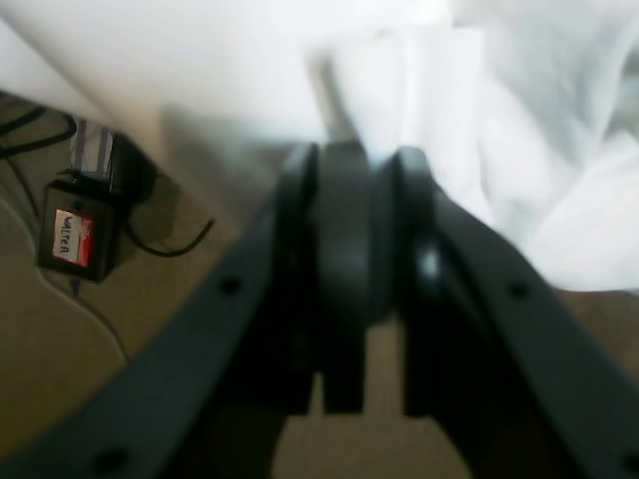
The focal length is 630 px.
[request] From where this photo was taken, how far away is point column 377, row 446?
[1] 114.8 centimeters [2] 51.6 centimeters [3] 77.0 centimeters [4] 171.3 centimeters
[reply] 1
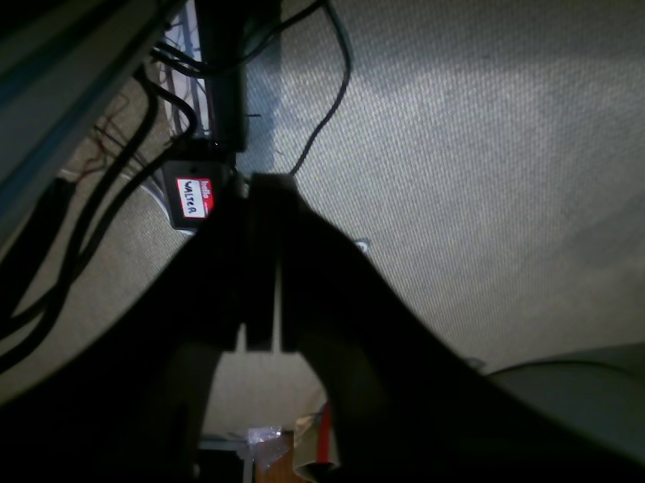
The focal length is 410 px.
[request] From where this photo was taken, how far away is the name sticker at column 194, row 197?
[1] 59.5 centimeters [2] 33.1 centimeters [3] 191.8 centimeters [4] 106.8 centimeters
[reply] 1
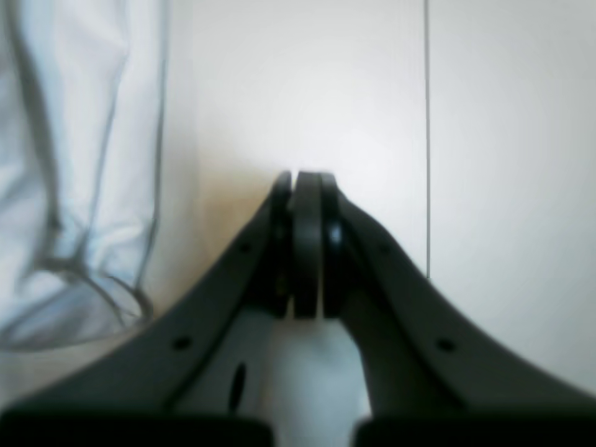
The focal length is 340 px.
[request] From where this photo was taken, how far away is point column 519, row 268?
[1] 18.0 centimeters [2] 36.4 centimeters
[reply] 1
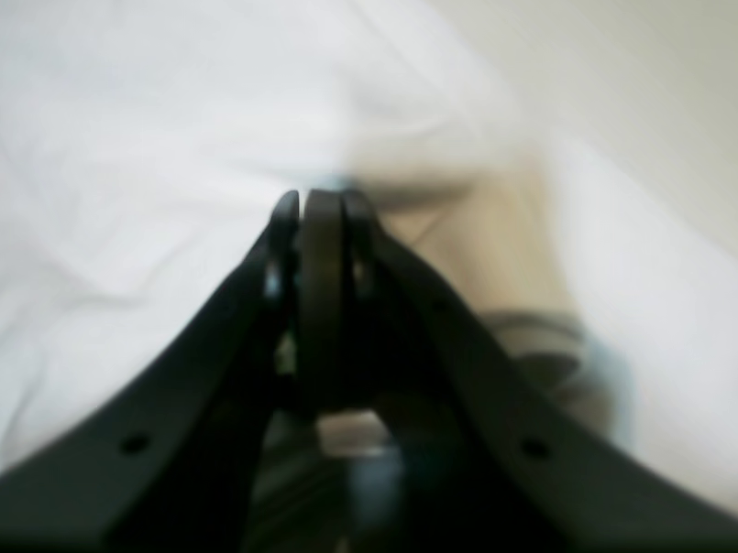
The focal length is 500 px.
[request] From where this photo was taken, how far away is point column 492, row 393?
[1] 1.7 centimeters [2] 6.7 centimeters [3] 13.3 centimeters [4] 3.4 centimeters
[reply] 2
